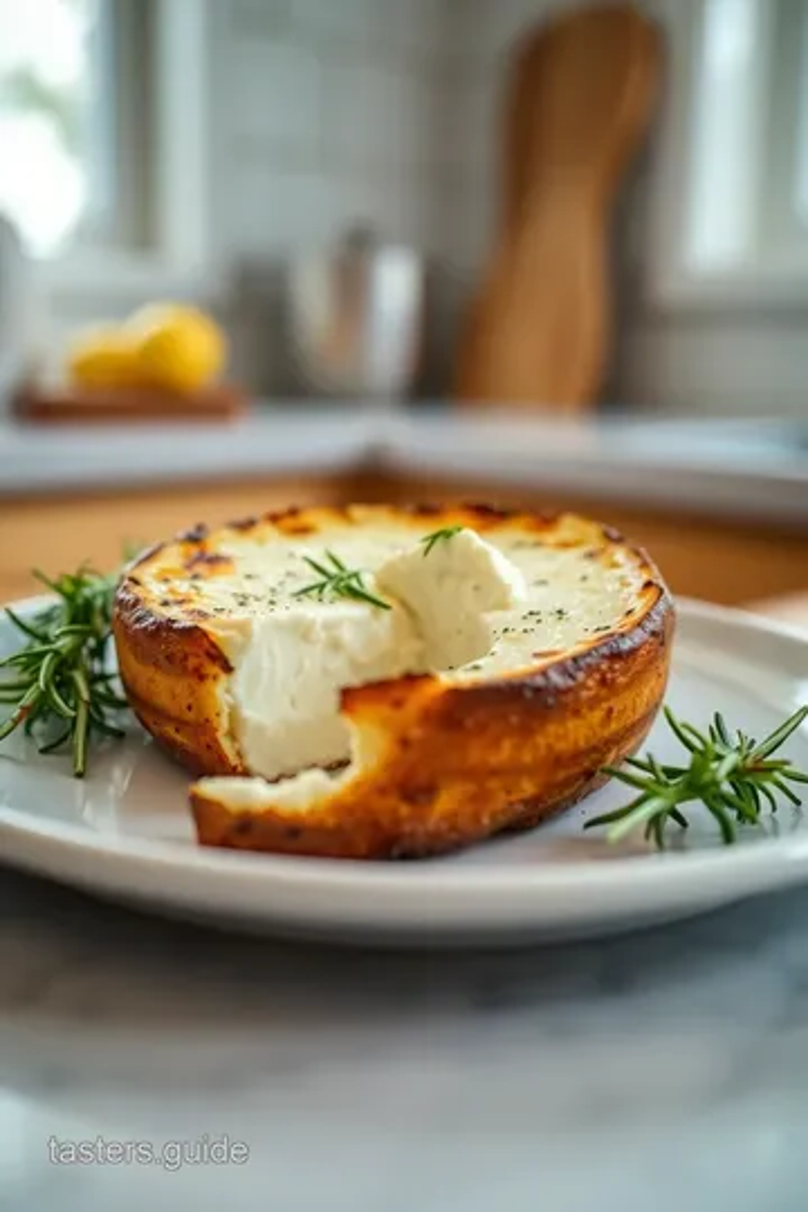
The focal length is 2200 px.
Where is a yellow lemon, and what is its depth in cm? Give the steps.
Position in the image: (178, 346)
Edge pixels: (129, 322), (221, 369)
Span in the image = √((221 - 129)² + (369 - 322)²) = 103 px
Real span ≈ 8.1 cm
Distance = focal length · real span / span in the image = 2200 · 8.1 / 103 = 173.0 cm
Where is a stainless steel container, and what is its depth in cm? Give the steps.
Position in the image: (357, 319)
Edge pixels: (349, 398), (366, 230)
Span in the image = √((366 - 349)² + (398 - 230)²) = 169 px
Real span ≈ 15.8 cm
Distance = focal length · real span / span in the image = 2200 · 15.8 / 169 = 205.7 cm
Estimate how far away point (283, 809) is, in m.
0.558
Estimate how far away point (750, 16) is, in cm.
192.9
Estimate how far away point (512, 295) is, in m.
2.091
